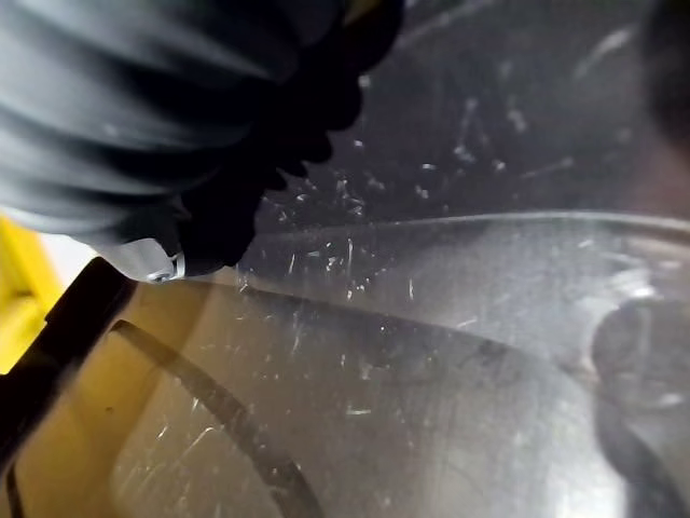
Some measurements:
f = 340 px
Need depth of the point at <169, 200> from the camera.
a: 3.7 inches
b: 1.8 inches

a

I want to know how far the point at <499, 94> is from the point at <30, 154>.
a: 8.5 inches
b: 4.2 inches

b

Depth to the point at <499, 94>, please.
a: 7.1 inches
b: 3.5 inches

b

